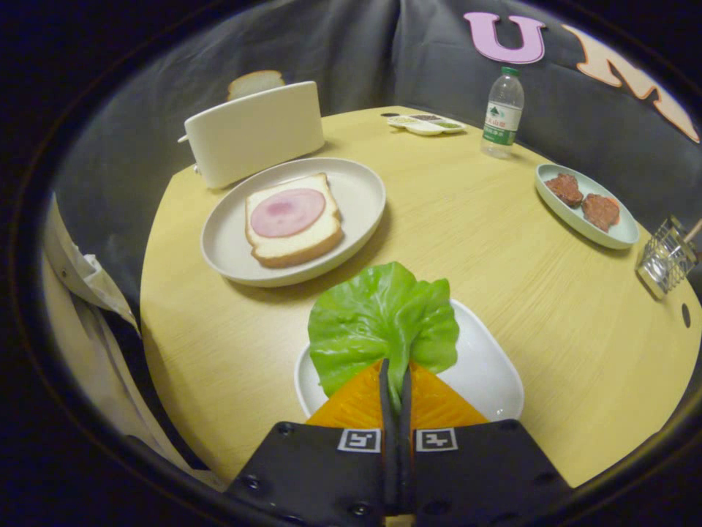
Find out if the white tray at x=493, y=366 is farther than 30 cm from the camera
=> no
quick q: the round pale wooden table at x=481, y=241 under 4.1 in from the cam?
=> no
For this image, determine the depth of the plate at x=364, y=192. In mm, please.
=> 267 mm
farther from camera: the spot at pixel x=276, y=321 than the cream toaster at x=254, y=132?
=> no
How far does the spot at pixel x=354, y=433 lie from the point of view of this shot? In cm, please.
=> 6.4 cm
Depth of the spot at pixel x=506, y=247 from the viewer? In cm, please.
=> 21.0 cm
